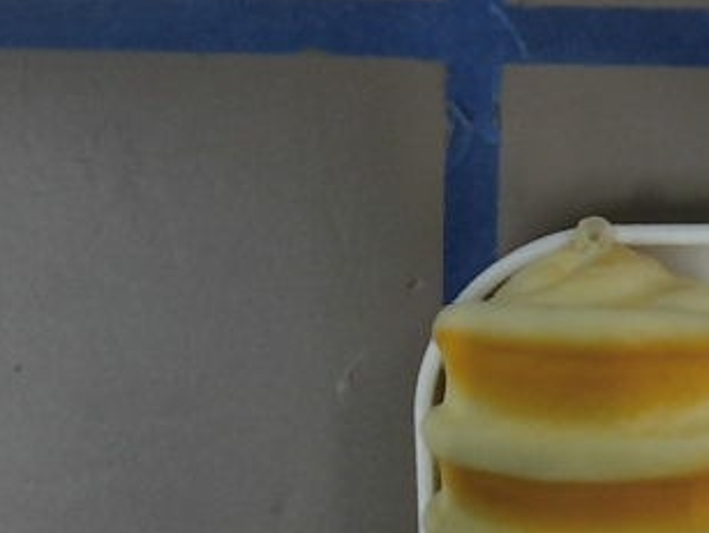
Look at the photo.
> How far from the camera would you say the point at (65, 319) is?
About 21.0 centimetres
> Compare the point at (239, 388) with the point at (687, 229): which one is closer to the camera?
The point at (687, 229)
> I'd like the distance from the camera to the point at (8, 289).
About 21.0 centimetres
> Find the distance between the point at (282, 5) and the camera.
About 19.3 centimetres
